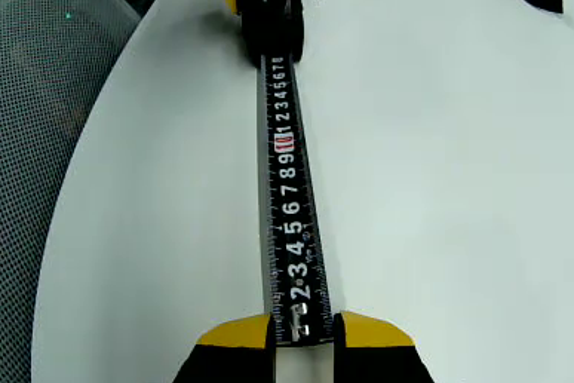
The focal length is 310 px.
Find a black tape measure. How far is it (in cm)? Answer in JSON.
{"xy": [300, 306], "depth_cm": 11.6}
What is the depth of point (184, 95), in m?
0.21
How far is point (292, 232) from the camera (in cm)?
13.7
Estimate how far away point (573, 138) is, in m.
0.17
